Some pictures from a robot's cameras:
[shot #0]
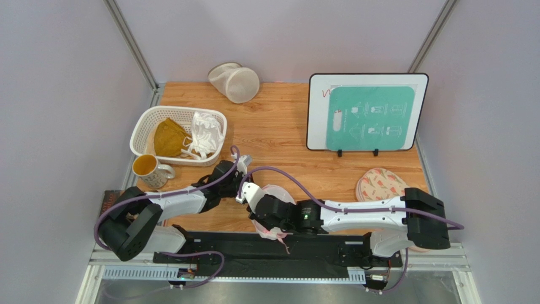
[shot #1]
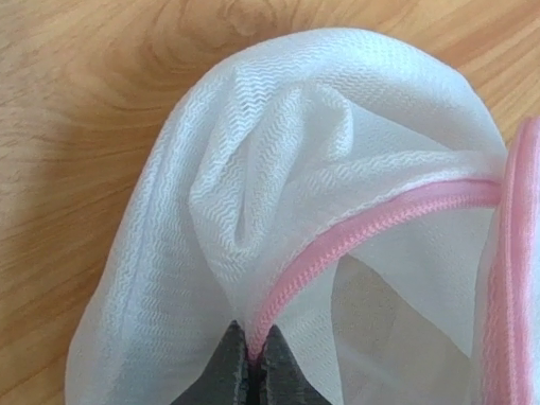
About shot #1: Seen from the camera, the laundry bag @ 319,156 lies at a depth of 143 millimeters.
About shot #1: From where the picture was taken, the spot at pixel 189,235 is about 137 millimeters away.
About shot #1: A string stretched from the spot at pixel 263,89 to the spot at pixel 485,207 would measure 51 millimeters.
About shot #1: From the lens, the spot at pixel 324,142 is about 144 millimeters away.
